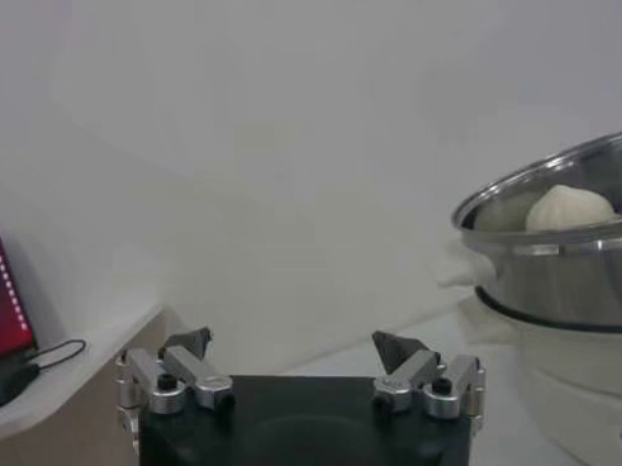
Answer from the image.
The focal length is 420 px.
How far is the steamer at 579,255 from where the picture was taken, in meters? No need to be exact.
0.28
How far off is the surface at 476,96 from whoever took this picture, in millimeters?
676
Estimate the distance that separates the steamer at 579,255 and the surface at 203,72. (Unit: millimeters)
609
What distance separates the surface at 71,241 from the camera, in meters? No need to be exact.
0.74
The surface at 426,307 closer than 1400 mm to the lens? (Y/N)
Y
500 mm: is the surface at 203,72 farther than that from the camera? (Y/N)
Y
